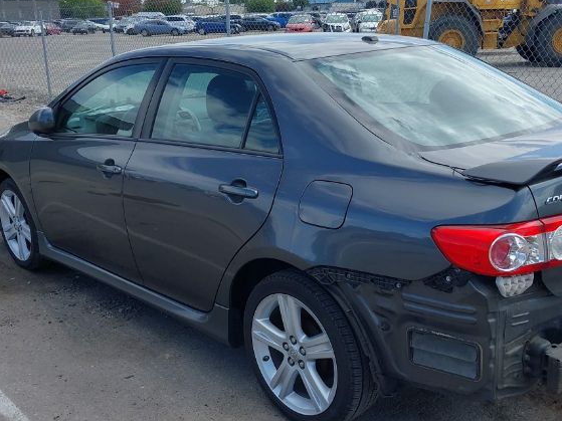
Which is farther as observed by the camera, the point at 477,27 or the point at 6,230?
the point at 477,27

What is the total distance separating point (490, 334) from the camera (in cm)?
246

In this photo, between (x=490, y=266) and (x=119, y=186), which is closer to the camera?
(x=490, y=266)

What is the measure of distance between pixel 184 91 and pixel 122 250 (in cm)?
96

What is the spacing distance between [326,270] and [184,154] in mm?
1110

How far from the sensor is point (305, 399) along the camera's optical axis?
3193 millimetres

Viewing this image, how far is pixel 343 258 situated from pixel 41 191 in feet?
8.63

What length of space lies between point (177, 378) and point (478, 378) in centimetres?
170

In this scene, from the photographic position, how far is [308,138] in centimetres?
302

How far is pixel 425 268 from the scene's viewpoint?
8.31 ft

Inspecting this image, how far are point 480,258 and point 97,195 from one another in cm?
242

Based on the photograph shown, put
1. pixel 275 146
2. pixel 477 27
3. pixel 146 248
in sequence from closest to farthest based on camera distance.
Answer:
pixel 275 146, pixel 146 248, pixel 477 27

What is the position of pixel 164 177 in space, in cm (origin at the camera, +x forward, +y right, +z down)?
(359, -58, -17)

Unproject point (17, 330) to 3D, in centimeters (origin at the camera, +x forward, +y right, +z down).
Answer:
(431, -157, 71)

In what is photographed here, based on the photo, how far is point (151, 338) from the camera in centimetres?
414

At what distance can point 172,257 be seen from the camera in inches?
143

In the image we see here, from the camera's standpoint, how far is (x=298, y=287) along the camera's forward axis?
295cm

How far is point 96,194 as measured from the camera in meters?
4.10

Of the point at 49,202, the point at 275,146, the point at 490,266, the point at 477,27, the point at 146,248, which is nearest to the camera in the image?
the point at 490,266

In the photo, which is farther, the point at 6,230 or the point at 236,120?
the point at 6,230

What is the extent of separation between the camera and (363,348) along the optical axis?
9.25ft

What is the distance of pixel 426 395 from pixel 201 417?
1074 mm

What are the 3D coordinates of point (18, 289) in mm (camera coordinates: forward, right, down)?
(4930, -1793, 542)
